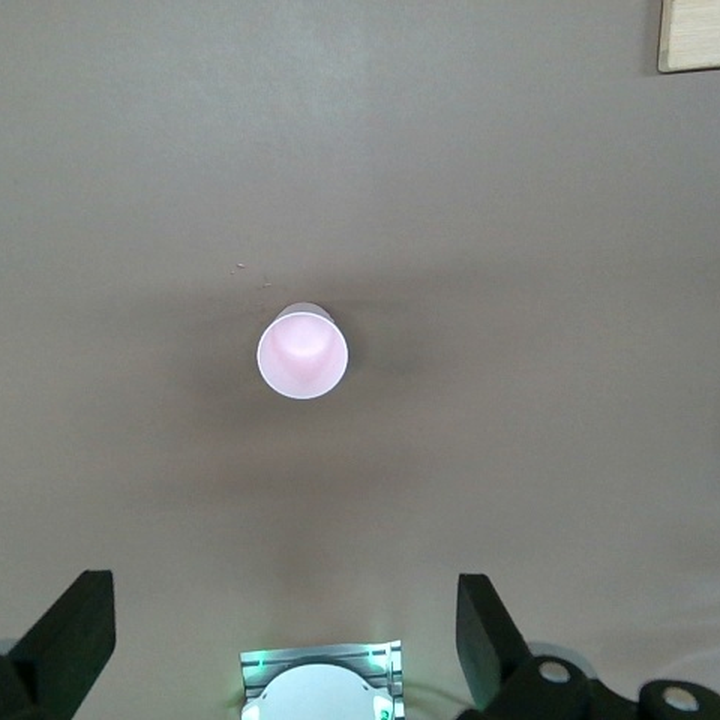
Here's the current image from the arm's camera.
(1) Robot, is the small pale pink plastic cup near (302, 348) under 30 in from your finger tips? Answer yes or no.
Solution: Yes
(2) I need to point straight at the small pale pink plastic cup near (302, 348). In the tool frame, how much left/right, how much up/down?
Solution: Left 0.5 in, then up 1.8 in
